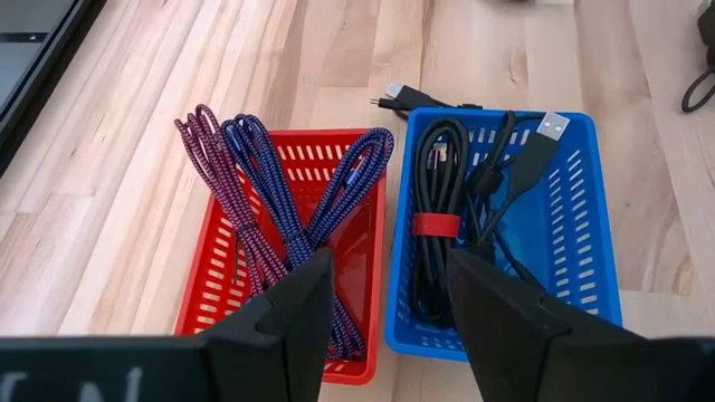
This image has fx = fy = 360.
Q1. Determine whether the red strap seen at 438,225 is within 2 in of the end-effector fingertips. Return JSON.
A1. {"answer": false}

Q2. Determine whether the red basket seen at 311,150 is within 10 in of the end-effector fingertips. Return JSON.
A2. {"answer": true}

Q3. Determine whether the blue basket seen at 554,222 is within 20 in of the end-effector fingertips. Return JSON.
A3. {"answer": true}

